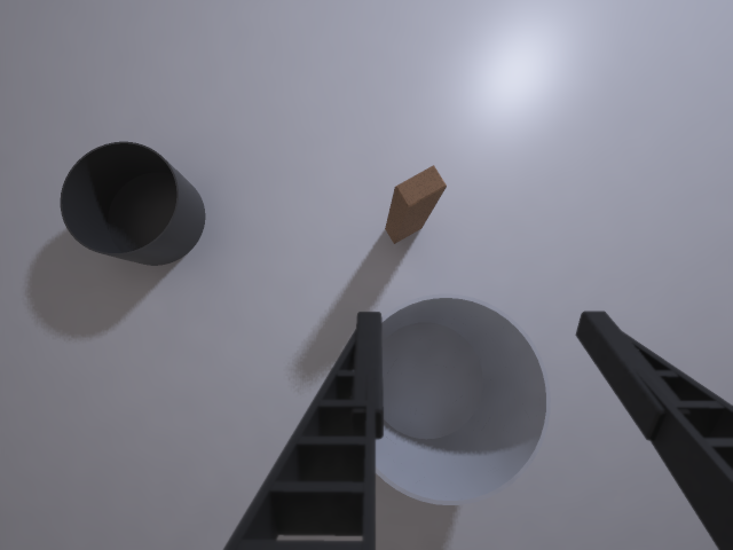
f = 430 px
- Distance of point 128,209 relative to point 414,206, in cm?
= 22.9
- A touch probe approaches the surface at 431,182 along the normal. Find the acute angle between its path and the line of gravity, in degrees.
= 0
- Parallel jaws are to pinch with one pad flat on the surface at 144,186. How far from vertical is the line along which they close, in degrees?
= 0
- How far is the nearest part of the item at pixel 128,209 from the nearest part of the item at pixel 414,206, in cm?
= 13.9
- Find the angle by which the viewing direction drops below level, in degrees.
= 83
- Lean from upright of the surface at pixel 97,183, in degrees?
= 2
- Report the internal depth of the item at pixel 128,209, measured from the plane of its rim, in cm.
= 4.9
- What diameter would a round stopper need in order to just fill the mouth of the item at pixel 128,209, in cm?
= 7.5
